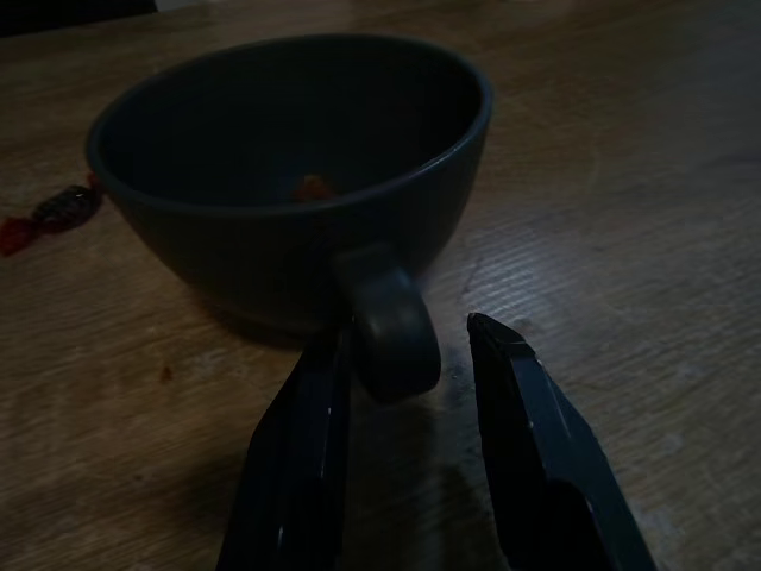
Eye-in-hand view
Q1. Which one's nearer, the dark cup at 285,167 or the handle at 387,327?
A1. The handle

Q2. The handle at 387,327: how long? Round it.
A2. Approximately 3 centimetres

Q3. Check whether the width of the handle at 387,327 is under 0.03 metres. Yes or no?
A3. Yes

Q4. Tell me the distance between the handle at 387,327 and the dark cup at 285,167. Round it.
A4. Approximately 11 centimetres

